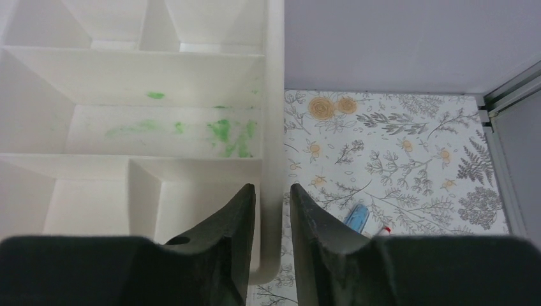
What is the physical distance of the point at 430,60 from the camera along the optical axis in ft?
1.23

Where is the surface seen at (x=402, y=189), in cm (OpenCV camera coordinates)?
(18.1, 4.7, 38.4)

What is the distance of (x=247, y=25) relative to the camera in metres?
0.20

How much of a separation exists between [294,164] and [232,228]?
0.30m

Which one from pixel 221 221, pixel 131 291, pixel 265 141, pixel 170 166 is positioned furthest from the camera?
pixel 170 166

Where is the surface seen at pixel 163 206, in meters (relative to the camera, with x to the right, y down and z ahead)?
(-0.068, 0.032, 0.171)

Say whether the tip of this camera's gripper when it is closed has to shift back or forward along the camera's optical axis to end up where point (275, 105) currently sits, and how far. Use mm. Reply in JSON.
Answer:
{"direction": "back", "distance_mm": 19}

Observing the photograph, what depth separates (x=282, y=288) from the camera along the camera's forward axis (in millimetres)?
337

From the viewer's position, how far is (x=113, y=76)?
161mm

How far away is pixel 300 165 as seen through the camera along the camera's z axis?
0.39 m

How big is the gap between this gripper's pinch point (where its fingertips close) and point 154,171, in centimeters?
6.8

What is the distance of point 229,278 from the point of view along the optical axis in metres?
0.07

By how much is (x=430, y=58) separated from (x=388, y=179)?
0.17 meters

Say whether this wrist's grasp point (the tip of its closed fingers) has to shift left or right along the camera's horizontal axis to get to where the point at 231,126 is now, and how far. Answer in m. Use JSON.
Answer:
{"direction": "left", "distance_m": 0.028}

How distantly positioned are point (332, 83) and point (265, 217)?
345 millimetres

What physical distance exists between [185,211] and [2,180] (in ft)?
0.31

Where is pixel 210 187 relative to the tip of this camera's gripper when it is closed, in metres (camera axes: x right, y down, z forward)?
(-0.039, 0.001, 0.026)

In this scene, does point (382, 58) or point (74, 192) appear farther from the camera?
point (382, 58)

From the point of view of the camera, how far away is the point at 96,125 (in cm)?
18.8

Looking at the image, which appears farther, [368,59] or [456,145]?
[456,145]

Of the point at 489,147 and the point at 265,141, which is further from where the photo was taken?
the point at 489,147

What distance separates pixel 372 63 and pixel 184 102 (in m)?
0.29

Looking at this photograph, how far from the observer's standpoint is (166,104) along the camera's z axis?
193 millimetres

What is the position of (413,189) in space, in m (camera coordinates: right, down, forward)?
(0.198, 0.046, 0.386)

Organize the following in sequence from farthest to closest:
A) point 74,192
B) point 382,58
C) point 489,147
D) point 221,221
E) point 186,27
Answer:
1. point 489,147
2. point 382,58
3. point 186,27
4. point 74,192
5. point 221,221

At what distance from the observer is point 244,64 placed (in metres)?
0.15

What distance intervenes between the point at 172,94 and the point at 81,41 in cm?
8.5
